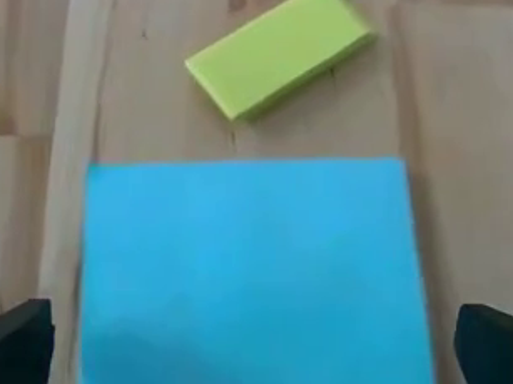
the tiny yellow block width:
0.9 inches
